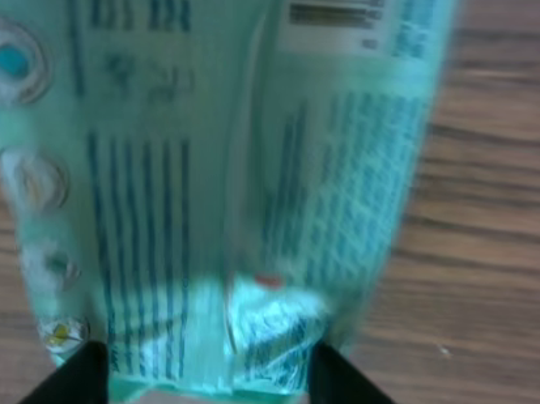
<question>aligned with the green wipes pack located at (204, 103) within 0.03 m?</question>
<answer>no</answer>
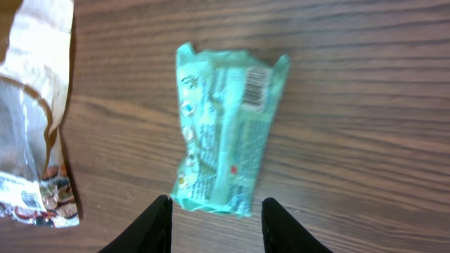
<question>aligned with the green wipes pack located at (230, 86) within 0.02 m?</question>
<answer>no</answer>
